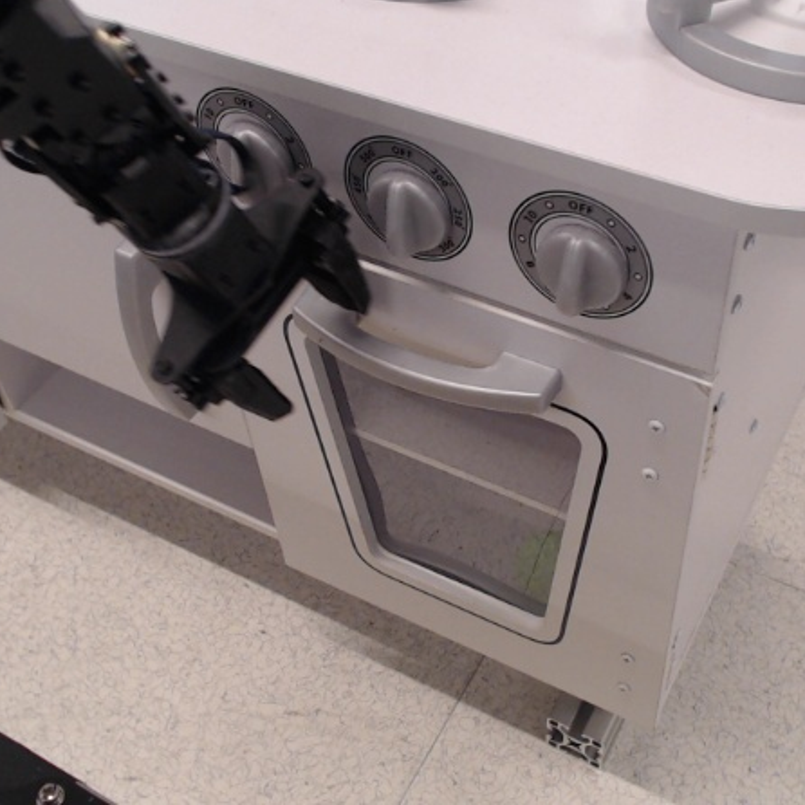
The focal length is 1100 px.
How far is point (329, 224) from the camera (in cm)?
44.2
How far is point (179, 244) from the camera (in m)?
0.38
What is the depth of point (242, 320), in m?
0.44
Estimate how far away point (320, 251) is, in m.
0.44
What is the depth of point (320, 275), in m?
0.47
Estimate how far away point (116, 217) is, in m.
0.38
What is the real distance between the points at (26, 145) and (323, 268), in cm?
14.8
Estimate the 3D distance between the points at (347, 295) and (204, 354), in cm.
7.2
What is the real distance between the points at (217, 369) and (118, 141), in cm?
10.1
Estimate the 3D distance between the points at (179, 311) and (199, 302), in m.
0.009
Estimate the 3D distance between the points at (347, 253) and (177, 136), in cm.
10.0
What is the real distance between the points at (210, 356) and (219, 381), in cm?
1.1
